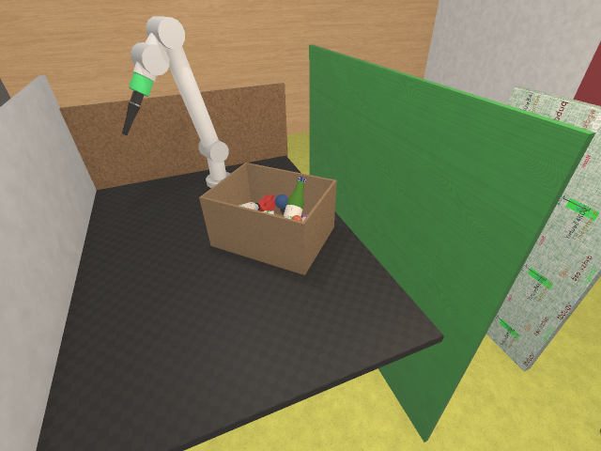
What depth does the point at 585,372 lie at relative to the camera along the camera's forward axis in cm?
173.6

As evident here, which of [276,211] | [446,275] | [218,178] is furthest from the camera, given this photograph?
[218,178]

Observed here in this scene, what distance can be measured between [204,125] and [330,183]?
643 mm

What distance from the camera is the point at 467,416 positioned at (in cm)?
156.9

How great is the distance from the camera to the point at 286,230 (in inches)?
40.25

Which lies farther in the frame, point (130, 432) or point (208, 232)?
point (208, 232)

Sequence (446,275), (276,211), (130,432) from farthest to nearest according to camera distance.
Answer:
1. (276,211)
2. (446,275)
3. (130,432)

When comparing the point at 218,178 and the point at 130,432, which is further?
the point at 218,178

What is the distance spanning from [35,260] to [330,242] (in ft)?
3.029

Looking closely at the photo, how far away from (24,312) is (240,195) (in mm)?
779

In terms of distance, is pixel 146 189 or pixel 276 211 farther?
pixel 146 189

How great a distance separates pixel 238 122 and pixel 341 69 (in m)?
0.601

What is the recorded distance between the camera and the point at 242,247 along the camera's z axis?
116.6 centimetres

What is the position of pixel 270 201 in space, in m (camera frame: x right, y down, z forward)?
(-0.121, -0.098, 1.310)

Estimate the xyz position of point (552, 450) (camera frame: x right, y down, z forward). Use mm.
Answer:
(1144, 1021, 1450)

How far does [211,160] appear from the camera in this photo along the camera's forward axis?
59.80 inches

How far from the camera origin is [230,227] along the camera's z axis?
1133 mm

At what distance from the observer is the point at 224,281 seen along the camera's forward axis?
109.0cm

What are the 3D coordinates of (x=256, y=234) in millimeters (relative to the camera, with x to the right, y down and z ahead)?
(-149, 31, 1093)

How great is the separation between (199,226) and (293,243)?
19.87 inches

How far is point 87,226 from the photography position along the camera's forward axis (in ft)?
4.453

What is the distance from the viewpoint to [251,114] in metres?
1.690

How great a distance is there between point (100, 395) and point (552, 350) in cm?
223.3
